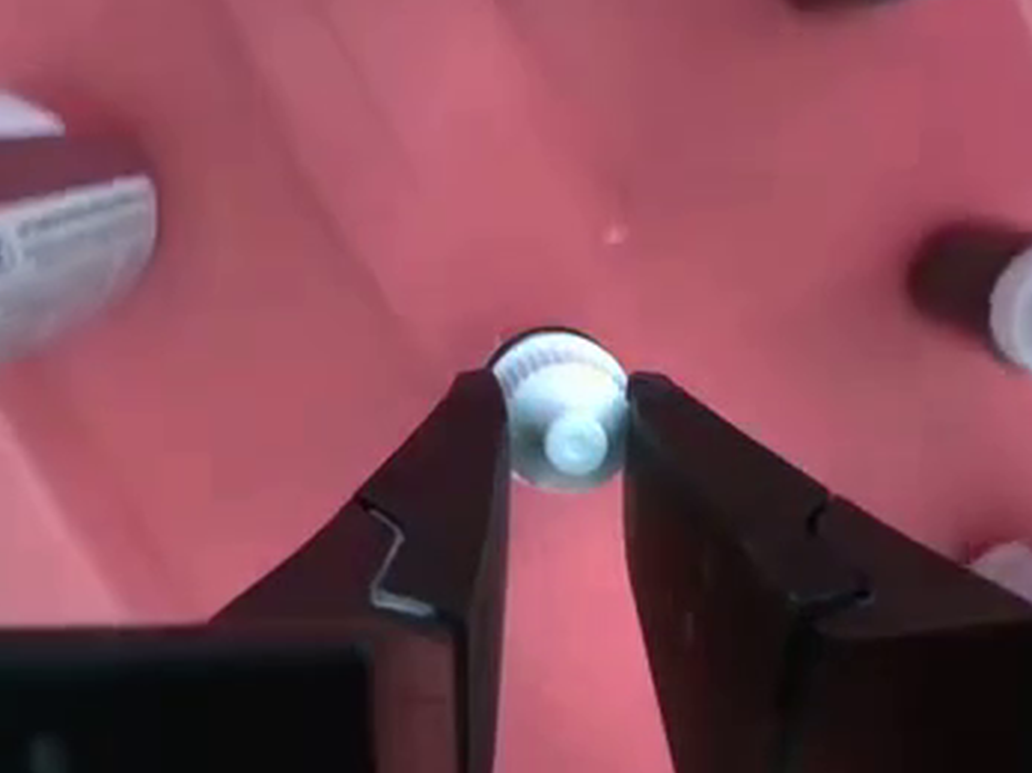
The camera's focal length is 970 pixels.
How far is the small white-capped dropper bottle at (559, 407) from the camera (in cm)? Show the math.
Physical size: about 1.8 cm
Endpoints: (559, 331), (559, 489)
Apparent size = 489 - 331 = 158 px
Depth = focal length * physical size / apparent size = 970 * 1.8 / 158 = 11.1 cm
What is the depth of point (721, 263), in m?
0.149
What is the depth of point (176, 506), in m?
0.155
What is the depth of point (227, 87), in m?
0.145
